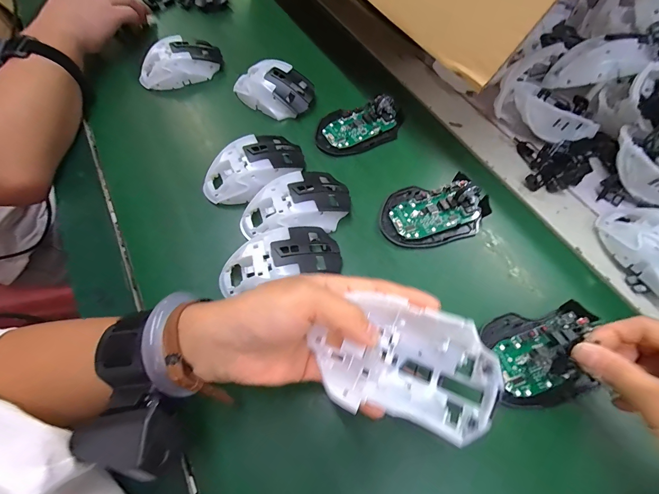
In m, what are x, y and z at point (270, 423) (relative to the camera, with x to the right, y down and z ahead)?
(-0.050, 0.150, 0.270)

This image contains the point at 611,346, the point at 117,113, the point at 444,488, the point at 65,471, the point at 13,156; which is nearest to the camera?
the point at 65,471

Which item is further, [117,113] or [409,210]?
[117,113]

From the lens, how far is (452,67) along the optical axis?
268 millimetres

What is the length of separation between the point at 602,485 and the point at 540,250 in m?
0.20

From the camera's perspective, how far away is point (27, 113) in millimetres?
334

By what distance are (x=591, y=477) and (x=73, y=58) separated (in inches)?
26.99

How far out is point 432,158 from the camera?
1.250ft

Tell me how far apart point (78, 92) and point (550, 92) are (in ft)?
1.88

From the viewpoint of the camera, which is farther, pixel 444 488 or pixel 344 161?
pixel 344 161

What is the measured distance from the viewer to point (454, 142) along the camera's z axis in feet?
1.27

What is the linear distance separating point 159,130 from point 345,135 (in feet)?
0.81

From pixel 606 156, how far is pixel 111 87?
0.62 m

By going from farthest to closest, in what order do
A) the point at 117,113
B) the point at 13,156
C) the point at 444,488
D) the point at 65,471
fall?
1. the point at 117,113
2. the point at 13,156
3. the point at 444,488
4. the point at 65,471

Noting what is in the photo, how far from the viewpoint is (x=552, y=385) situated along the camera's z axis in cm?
25.7

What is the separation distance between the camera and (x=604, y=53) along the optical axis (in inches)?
13.19

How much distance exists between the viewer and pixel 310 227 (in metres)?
0.31

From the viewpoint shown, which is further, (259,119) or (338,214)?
(259,119)

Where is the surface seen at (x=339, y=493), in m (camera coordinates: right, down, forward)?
(0.008, 0.205, 0.266)

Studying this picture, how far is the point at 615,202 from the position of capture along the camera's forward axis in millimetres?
338

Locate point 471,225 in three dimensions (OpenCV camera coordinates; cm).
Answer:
(14.8, -2.2, 33.2)

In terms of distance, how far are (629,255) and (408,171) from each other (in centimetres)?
22.3

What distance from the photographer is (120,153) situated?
1.273 feet
